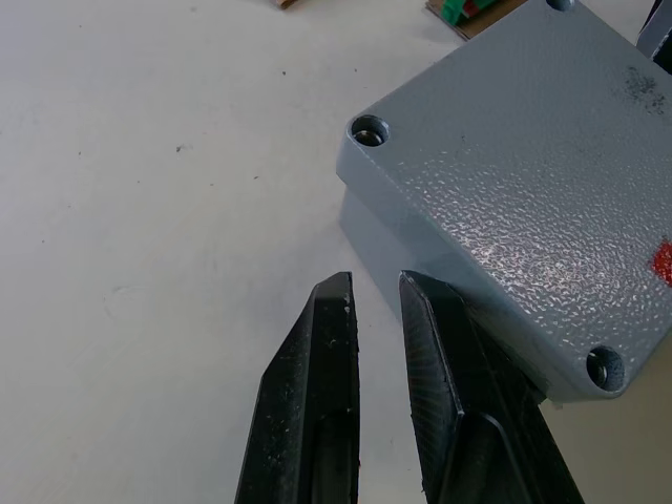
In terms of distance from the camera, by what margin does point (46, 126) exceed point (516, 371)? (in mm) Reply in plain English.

Point (46, 126) is farther by 59 mm.

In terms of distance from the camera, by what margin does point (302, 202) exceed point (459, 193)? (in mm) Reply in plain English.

Point (302, 202) is farther by 46 mm.

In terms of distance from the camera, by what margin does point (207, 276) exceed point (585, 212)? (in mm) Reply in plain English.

Point (207, 276) is farther by 34 mm.

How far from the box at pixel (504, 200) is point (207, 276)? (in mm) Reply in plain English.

Around 81 mm, point to point.

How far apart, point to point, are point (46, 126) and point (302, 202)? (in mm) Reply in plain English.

Just about 82 mm.

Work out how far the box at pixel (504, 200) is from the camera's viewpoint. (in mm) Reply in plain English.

About 84 mm from the camera.

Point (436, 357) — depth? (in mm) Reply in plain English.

Somewhere near 67 mm.

